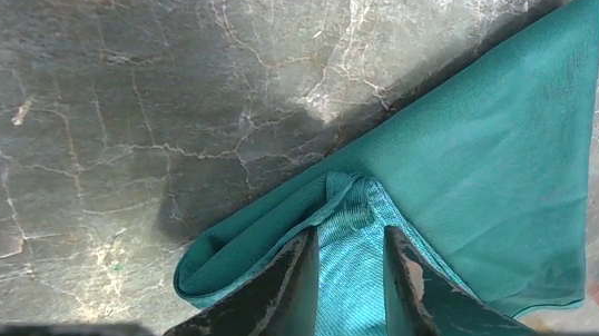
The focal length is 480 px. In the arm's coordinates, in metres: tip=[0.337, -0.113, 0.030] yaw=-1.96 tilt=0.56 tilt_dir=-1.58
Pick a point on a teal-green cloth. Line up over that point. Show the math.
Teal-green cloth: pixel (467, 170)
Spot straight below the gripper: (326, 206)
Gap right in the image ≈ 0.065 m
Gap up in the image ≈ -0.012 m (as if seen from straight overhead; perspective puts the point's pixel above the landing spot)
Image right, in the arm's axes = (cos(yaw), sin(yaw)) = (cos(-1.96), sin(-1.96)) = (-0.379, -0.925)
Image up, in the arm's axes = (-sin(yaw), cos(yaw)) = (0.925, -0.379)
Move = gap right · image right + gap up · image up = 0.065 · (-0.379, -0.925) + (-0.012) · (0.925, -0.379) = (-0.036, -0.056) m
New position = tip + move = (0.337, -0.113) + (-0.036, -0.056) = (0.301, -0.169) m
Length of the move = √((-0.036)² + (-0.056)²) = 0.067 m
Lined up already (within 0.02 m)? 0.067 ≥ 0.02, so no
